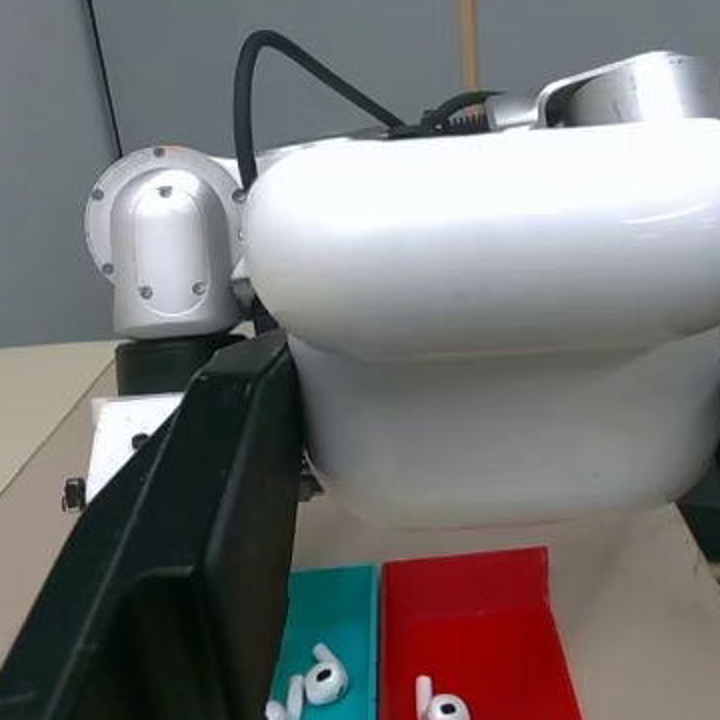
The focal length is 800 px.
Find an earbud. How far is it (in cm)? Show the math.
Pixel: (443, 715)
Endpoints: (417, 708), (467, 708)
Size in pixels = 467 - 417 = 50 px
Real size ~ 1.9 cm
Depth = focal length * real size / size in pixels = 800 * 1.9 / 50 = 30.4 cm
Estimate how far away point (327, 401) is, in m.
0.09
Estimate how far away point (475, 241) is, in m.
0.07
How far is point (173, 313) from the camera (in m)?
0.28
